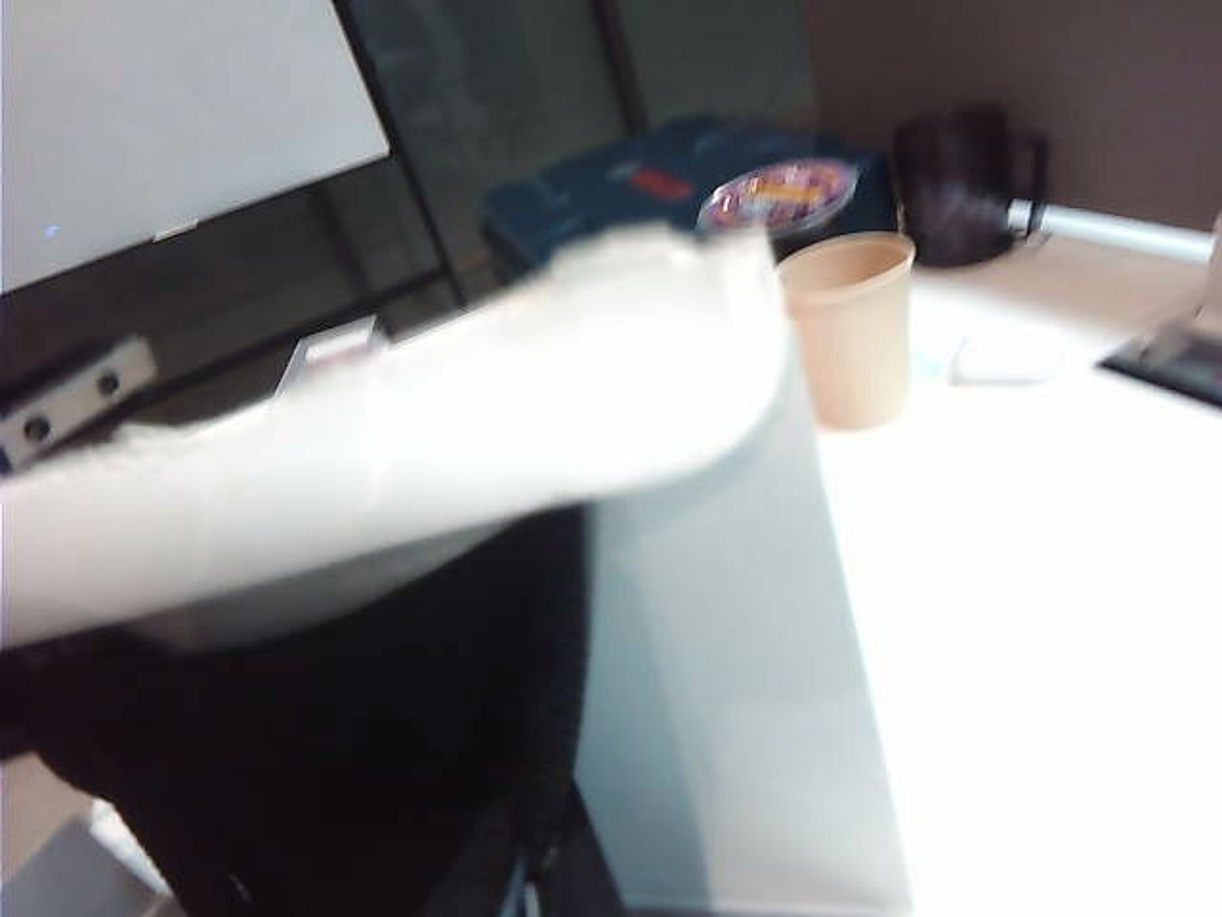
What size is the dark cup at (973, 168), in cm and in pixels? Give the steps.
Real span ≈ 10.5 cm
Edges: (963, 109), (988, 256)
Span in the image = √((988 - 963)² + (256 - 109)²) = 149 px
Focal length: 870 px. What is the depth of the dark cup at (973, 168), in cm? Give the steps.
Distance = focal length × real span / span in the image = 870 × 10.5 / 149 = 61.3 cm
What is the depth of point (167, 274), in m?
2.341
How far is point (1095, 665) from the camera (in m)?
0.326
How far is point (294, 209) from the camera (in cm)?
241.5
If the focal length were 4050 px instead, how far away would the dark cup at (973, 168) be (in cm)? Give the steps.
Distance = focal length × real span / span in the image = 4050 × 10.5 / 149 = 285.4 cm
